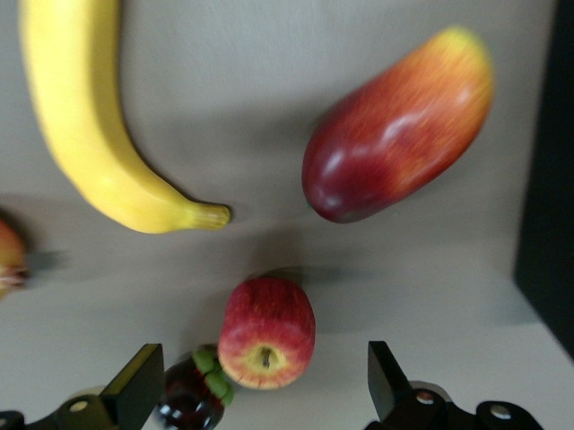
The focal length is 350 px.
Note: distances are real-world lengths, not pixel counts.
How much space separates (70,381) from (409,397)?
1.114 ft

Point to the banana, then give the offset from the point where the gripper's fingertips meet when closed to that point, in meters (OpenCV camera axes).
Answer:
(85,120), offset (-0.101, -0.116, 0.024)

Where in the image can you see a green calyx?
(216,383)

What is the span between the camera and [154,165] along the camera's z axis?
232 mm

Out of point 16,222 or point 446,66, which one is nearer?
point 446,66

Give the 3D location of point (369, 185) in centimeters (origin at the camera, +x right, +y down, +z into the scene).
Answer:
(4.1, -1.7, 17.7)

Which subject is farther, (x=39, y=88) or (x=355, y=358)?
(x=355, y=358)

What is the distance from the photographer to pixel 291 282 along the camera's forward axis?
0.260 metres

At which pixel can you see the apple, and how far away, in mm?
(266, 332), 216 mm

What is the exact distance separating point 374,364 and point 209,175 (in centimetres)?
15.7

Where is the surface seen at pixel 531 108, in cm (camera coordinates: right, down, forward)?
(15.0, -6.8, 21.3)

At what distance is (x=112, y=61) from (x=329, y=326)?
0.244 m

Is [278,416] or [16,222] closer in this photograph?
[16,222]

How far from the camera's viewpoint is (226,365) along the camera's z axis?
230 millimetres

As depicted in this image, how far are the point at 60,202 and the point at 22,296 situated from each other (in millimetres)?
100

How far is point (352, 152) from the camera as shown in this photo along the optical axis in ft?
0.558

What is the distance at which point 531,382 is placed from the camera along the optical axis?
0.316 metres

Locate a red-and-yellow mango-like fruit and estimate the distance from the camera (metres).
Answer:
(399, 125), 0.164 metres

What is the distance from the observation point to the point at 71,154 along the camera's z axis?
19.4 centimetres

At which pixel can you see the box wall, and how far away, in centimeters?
[547, 179], 22.0 centimeters

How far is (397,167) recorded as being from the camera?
172 millimetres

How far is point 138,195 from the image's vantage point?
211mm
